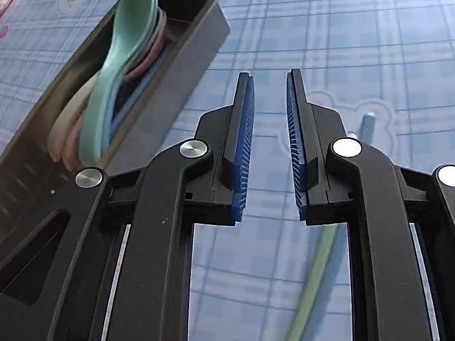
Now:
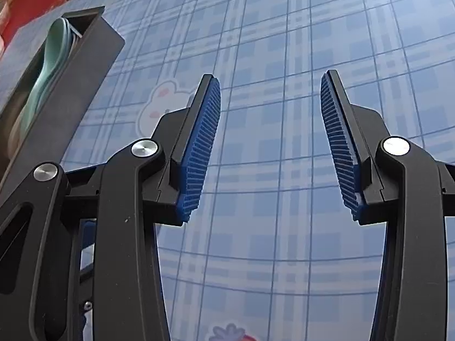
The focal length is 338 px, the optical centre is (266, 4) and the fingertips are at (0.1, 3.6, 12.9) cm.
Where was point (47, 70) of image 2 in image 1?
[123, 48]
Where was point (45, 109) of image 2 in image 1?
[136, 107]
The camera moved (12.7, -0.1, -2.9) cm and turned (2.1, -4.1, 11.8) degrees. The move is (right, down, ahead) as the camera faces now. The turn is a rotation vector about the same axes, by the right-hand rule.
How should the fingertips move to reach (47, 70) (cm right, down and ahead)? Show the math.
Match in image 1: (123, 48)
Lens distortion: too large to triangulate
Depth by eye ≈ 26.6 cm
Right of the camera ≈ -20.7 cm
Down from the camera ≈ 6.2 cm
From the fingertips = (right, down, depth) − fingertips = (-20.7, 6.2, 26.6) − (0.1, 3.6, 12.9) = (-20.8, 2.6, 13.7) cm
Would the fingertips close on that exact spot? no
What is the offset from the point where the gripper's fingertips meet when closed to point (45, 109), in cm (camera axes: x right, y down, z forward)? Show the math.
Match in image 1: (136, 107)
Lens distortion: too large to triangulate
Depth by eye ≈ 21.2 cm
Right of the camera ≈ -17.2 cm
Down from the camera ≈ 8.2 cm
From the fingertips = (right, down, depth) − fingertips = (-17.2, 8.2, 21.2) − (0.1, 3.6, 12.9) = (-17.3, 4.6, 8.3) cm
Would the fingertips close on that exact spot? no
